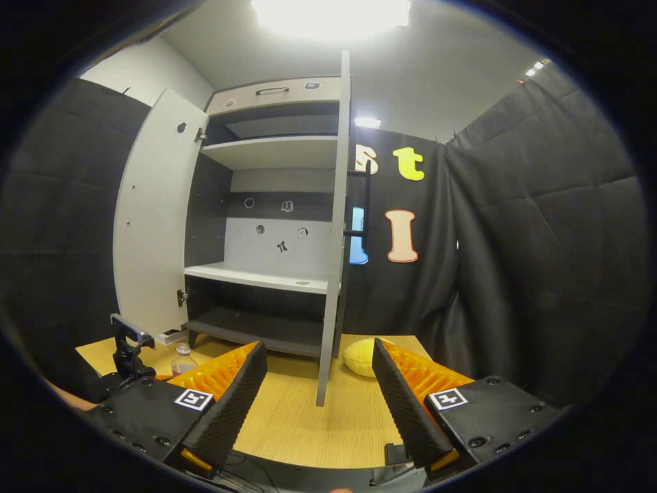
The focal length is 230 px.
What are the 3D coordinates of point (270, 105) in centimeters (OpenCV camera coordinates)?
(-19.5, -56.1, 60.1)

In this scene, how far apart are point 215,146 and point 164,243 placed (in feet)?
1.378

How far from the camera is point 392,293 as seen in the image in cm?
117.3

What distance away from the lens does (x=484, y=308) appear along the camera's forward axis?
2.814ft

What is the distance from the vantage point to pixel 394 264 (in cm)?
117.1

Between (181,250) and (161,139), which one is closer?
(161,139)

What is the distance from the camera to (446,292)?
1139mm

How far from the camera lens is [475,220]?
1023 mm

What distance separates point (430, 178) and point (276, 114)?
0.998 meters

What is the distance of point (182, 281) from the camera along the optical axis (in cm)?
67.9

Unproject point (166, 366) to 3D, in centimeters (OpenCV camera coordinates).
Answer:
(-55.4, 46.8, 49.0)

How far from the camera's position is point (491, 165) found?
0.847 m

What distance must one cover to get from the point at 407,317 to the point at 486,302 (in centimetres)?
47.8

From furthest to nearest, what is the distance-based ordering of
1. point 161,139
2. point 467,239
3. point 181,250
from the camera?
point 467,239 > point 181,250 > point 161,139

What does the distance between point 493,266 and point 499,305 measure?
22.1cm

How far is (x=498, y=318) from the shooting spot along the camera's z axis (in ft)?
2.446

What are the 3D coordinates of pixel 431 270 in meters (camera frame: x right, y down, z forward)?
(0.593, 0.150, 1.158)

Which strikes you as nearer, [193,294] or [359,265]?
[193,294]

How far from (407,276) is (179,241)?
112.6 cm

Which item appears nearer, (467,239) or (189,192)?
(189,192)

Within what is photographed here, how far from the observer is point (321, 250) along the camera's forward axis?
2.859 feet

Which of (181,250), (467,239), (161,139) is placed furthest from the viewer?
(467,239)

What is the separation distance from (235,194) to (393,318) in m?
1.112
